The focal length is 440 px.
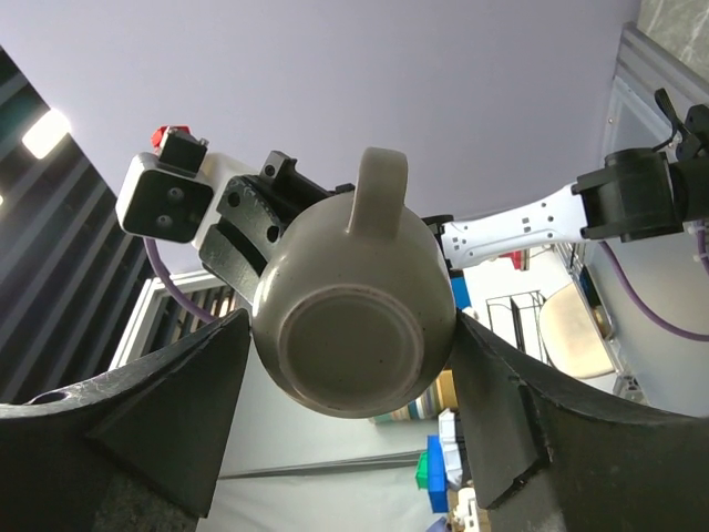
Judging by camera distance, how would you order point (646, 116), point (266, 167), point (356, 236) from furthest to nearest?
point (646, 116), point (266, 167), point (356, 236)

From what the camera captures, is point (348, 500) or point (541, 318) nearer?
point (541, 318)

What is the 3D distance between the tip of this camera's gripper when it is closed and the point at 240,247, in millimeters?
95

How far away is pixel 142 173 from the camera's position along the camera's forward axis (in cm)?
22.9

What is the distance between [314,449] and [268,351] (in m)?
2.630

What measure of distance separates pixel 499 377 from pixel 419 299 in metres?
0.032

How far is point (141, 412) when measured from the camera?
0.078m

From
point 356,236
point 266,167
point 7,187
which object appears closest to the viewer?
point 356,236

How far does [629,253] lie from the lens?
2.337ft

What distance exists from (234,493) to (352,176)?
234.7 centimetres

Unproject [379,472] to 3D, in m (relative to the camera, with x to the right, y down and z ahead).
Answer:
(0.090, 1.126, 2.331)

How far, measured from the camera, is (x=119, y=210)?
0.812 ft

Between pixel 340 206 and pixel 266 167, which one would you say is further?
pixel 266 167

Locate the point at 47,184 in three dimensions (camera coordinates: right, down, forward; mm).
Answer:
(-1709, -428, 2327)

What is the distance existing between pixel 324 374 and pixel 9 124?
111.32 inches

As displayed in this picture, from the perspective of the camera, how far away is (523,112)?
2.242 feet

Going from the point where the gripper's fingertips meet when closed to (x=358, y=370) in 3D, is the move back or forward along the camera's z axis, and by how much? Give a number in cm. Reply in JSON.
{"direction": "back", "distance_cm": 2.7}

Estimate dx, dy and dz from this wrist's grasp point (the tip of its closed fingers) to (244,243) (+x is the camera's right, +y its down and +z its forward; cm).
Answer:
(-5.5, -2.9, 7.3)

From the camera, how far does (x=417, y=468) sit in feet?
7.535

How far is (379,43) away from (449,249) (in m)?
0.308

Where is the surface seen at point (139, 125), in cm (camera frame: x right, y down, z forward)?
(-36.5, -22.5, 70.4)

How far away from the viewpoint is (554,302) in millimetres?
1516

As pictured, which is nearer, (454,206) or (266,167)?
(266,167)

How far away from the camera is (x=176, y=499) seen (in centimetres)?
9.3

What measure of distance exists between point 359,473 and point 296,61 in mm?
2246

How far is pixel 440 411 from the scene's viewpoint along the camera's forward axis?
92.38 inches

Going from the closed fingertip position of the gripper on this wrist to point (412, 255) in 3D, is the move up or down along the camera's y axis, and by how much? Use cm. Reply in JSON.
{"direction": "up", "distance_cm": 2.1}
